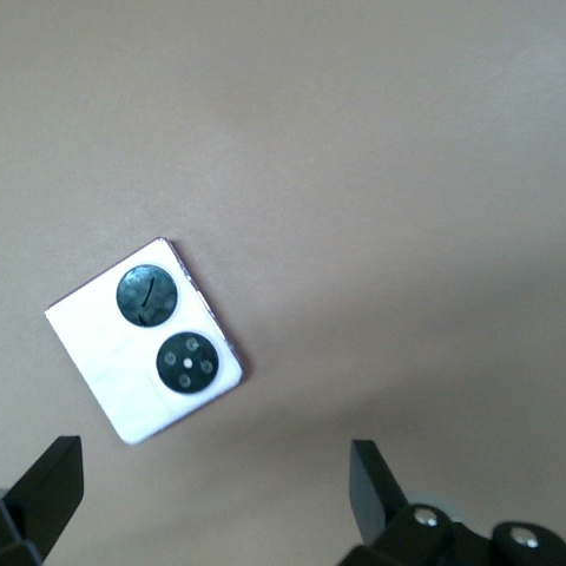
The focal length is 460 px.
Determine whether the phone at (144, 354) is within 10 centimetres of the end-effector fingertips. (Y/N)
Y
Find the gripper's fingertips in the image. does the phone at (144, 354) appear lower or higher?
higher
